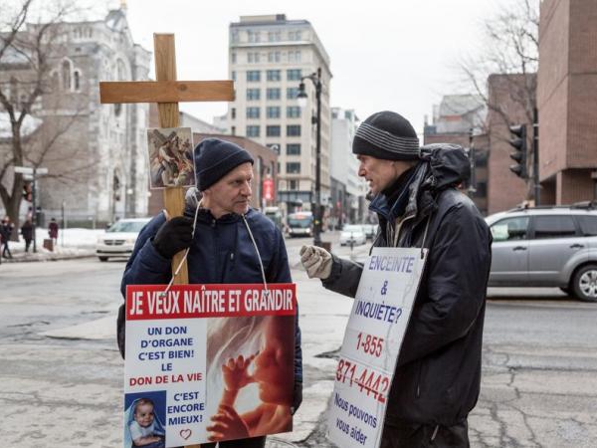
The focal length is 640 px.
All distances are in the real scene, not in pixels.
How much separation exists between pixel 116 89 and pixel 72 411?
3.27 metres

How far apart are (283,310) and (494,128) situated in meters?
53.7

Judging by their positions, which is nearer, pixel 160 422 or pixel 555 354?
pixel 160 422

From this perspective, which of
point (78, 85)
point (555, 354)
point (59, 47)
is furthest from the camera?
point (78, 85)

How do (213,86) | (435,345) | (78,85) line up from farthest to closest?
(78,85) → (213,86) → (435,345)

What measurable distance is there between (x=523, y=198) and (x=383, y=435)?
6483cm

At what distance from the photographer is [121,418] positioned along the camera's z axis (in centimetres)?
491

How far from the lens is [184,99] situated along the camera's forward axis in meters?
2.78

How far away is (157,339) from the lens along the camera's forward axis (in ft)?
8.41

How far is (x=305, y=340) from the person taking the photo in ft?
26.6

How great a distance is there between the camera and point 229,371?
8.75 feet

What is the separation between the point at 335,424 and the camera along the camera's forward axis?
2.72 metres

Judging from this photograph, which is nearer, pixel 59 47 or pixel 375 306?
pixel 375 306

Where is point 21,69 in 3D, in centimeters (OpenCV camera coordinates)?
(-2210, -1234, 5088)

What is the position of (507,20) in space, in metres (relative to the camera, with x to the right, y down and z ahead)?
(11.38, -11.05, 34.61)

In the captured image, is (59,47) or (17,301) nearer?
(17,301)

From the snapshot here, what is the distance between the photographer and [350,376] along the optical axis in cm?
265

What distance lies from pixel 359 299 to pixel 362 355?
0.27 m

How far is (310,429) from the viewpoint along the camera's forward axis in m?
4.62

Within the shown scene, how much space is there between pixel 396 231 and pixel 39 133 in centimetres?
4061

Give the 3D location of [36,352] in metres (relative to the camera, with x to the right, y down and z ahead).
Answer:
(-3.05, 1.50, 7.42)

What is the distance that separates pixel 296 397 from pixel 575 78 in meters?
23.2

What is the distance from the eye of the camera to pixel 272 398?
2711 mm
